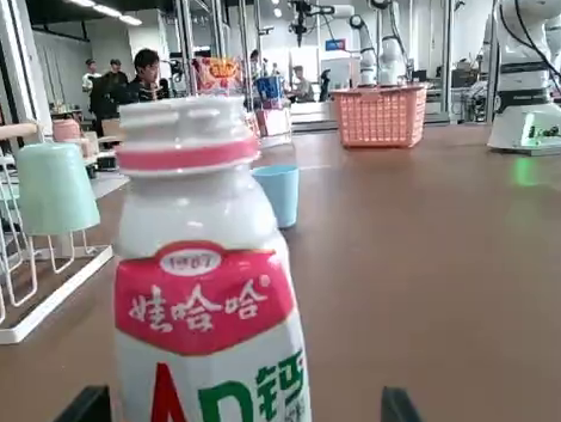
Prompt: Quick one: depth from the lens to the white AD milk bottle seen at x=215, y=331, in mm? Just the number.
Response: 110

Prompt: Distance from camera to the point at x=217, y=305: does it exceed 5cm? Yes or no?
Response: Yes.

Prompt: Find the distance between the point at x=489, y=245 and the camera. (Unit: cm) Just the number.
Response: 55.3

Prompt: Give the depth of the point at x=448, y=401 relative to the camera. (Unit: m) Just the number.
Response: 0.290

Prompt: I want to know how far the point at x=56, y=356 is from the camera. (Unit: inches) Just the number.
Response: 14.7

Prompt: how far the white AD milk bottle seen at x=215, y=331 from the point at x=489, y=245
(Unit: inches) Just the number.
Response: 20.3

